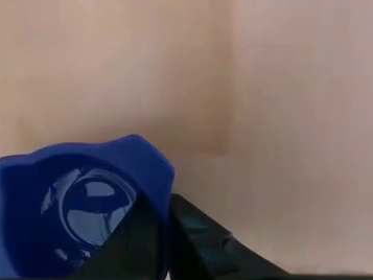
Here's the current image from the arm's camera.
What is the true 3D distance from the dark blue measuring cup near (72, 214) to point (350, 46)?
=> 9.2 centimeters
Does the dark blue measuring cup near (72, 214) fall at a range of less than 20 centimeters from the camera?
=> yes
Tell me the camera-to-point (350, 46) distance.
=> 9.3 centimeters
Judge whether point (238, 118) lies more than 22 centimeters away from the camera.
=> no
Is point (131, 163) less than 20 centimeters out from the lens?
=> yes
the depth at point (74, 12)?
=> 9.5 centimeters
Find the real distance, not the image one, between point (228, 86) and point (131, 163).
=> 3.4 centimeters
